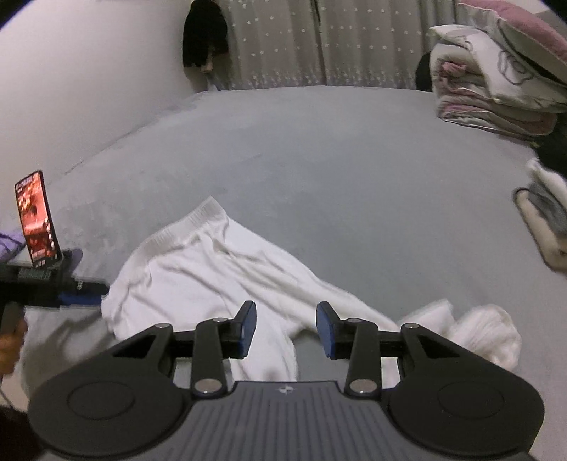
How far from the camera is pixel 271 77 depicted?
7.148 feet

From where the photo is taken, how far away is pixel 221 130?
79.4 centimetres

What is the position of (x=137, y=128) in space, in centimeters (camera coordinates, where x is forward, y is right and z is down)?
(120.0, -83.2, -65.4)

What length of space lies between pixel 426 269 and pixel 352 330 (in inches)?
9.00

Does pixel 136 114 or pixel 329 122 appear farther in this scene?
pixel 136 114

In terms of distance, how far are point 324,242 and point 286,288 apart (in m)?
0.090

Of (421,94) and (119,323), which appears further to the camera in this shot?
(421,94)

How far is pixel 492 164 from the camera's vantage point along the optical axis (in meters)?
0.452

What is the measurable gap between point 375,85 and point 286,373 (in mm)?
2436

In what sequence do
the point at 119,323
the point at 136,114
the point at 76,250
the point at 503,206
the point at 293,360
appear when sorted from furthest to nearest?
the point at 136,114 → the point at 76,250 → the point at 503,206 → the point at 119,323 → the point at 293,360

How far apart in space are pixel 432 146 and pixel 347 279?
0.472m

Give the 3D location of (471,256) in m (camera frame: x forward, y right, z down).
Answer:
(0.278, 0.239, 0.014)

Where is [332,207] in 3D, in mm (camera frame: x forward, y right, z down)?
(390, 69, -57)

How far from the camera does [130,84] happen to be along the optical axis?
61.33 inches

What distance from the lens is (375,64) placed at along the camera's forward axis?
1798 mm

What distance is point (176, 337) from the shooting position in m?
0.086

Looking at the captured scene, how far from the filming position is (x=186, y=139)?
0.791 m

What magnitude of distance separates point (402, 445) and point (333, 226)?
0.329 metres

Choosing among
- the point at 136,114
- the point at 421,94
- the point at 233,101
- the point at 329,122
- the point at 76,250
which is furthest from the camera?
the point at 136,114

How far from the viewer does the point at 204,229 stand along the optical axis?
1.242 ft

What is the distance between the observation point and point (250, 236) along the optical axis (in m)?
0.344

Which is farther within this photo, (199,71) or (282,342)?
(199,71)

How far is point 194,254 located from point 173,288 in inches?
2.27
